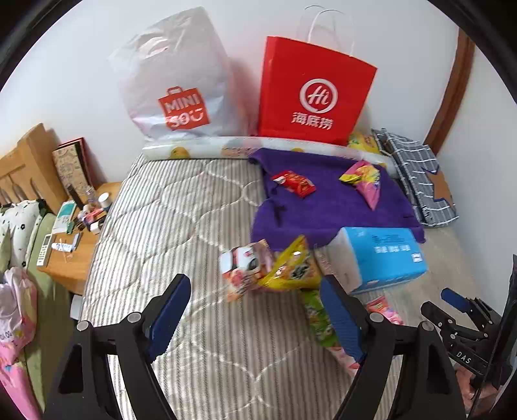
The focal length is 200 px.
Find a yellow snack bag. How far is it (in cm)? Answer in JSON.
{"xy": [295, 268], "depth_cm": 20.7}
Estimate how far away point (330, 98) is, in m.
0.349
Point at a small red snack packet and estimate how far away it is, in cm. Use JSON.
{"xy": [295, 183], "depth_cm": 34.3}
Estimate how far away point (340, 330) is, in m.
0.077
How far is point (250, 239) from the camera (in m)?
0.288
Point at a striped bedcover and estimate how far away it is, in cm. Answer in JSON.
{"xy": [248, 358], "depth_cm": 19.2}
